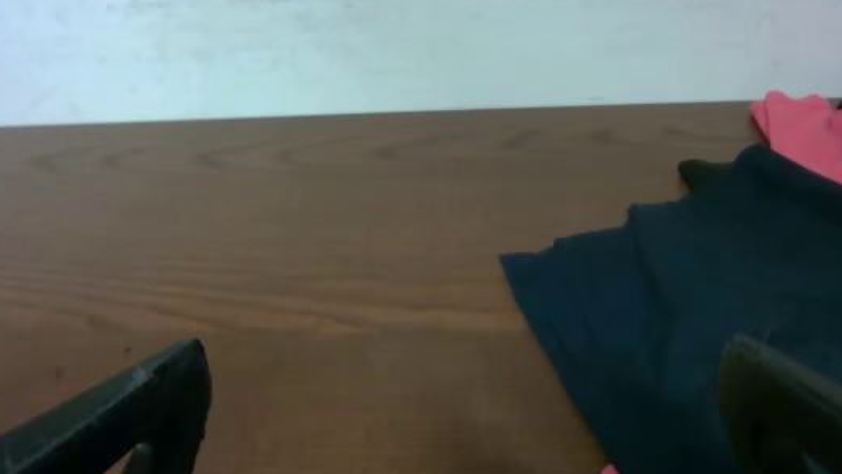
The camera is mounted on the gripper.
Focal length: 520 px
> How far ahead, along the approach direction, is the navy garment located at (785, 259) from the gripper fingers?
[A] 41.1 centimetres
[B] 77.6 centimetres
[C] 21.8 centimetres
[C] 21.8 centimetres
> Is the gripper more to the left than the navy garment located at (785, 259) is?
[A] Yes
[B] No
[A] Yes
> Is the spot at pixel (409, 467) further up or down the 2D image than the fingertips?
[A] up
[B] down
[B] down
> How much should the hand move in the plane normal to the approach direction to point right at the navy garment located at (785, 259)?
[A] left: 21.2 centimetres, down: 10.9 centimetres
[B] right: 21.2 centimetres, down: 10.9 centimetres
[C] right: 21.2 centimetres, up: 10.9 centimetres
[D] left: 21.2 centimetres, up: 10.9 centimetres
[B] right: 21.2 centimetres, down: 10.9 centimetres
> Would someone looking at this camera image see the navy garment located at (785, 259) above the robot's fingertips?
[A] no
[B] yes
[B] yes
